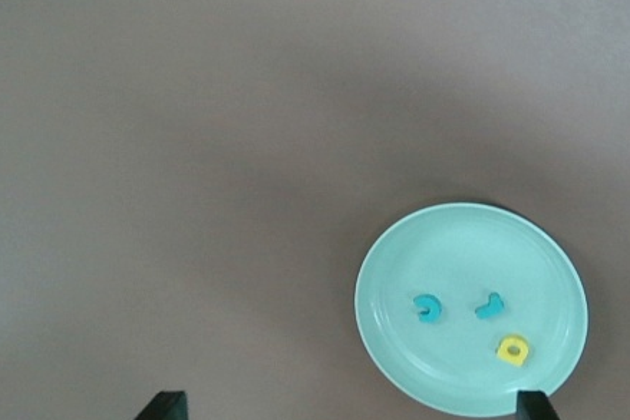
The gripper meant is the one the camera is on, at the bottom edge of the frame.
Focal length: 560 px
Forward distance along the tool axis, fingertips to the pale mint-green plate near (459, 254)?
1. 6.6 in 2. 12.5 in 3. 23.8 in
2
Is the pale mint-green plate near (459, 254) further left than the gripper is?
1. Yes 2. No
2
